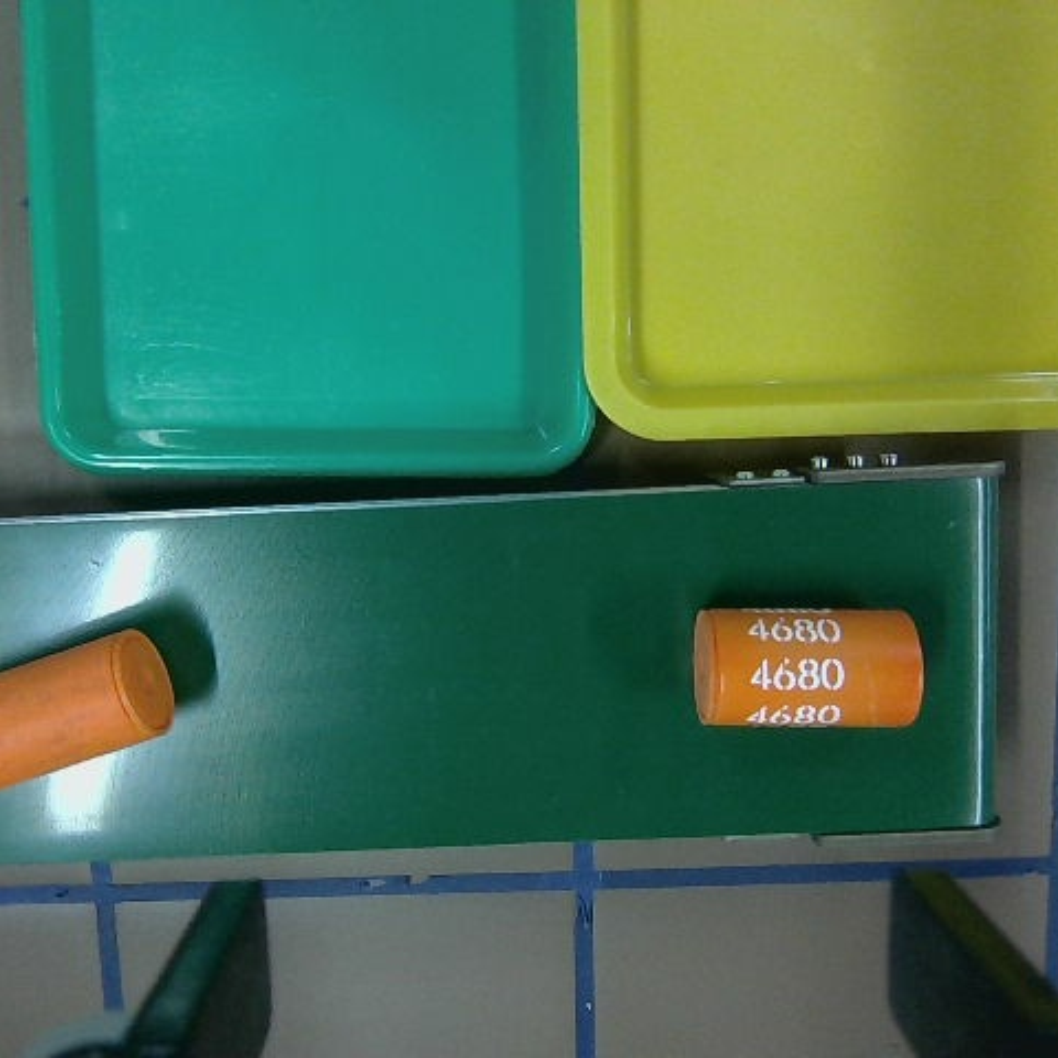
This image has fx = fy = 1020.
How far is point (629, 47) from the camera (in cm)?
46.2
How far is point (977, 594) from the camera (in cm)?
42.8
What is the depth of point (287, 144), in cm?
47.3
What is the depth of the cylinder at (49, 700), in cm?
41.6
